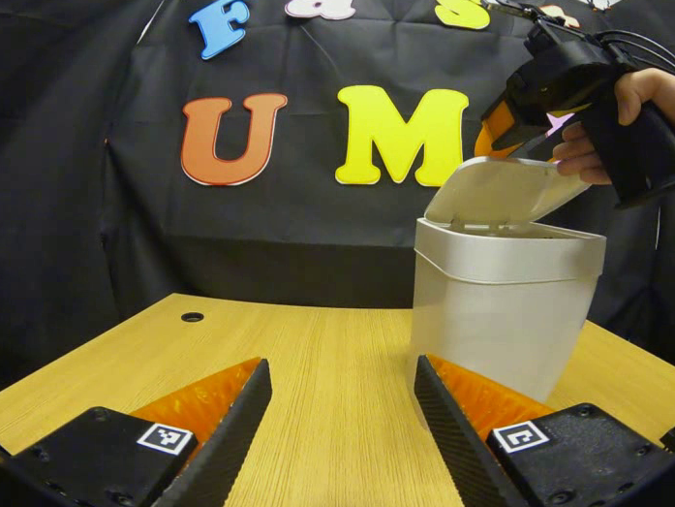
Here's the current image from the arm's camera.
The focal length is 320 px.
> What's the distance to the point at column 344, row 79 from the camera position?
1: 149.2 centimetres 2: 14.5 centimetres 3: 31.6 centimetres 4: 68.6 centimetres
4
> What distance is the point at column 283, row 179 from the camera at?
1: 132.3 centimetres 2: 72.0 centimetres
2
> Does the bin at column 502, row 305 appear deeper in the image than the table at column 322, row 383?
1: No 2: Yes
1
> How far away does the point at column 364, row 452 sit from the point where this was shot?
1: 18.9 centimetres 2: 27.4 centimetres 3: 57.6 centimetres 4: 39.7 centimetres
2
